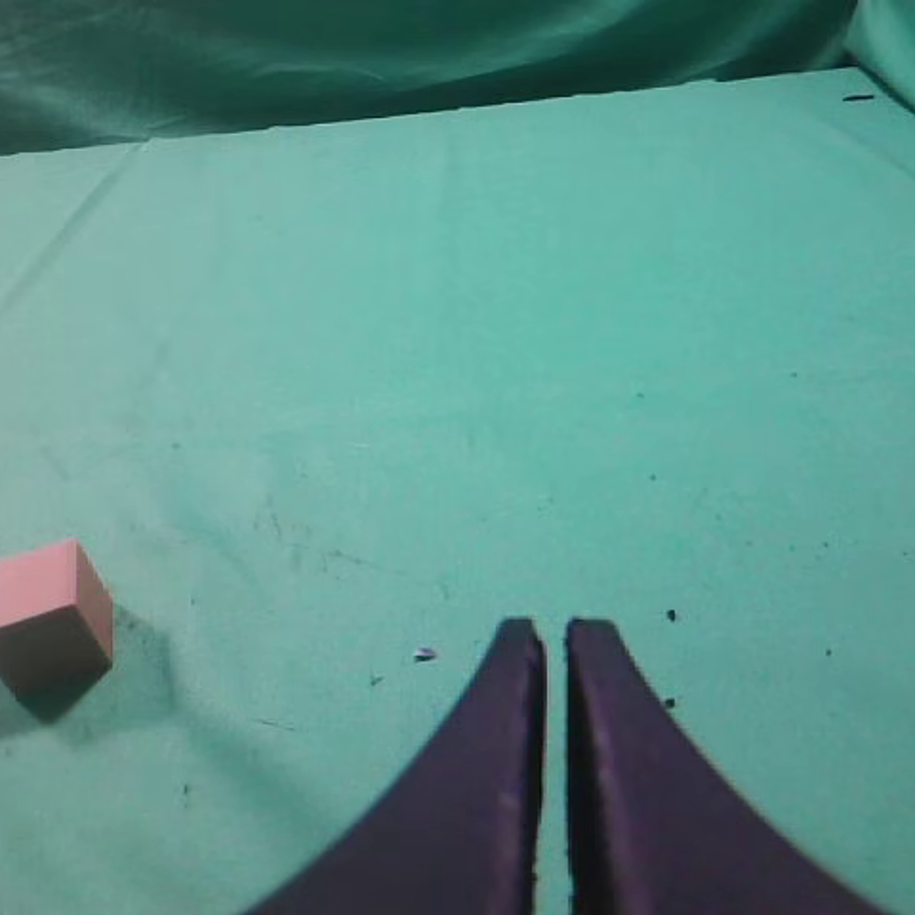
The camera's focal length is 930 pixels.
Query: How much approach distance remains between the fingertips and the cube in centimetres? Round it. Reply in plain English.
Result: Still 14 cm.
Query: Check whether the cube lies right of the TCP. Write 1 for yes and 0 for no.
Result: 0
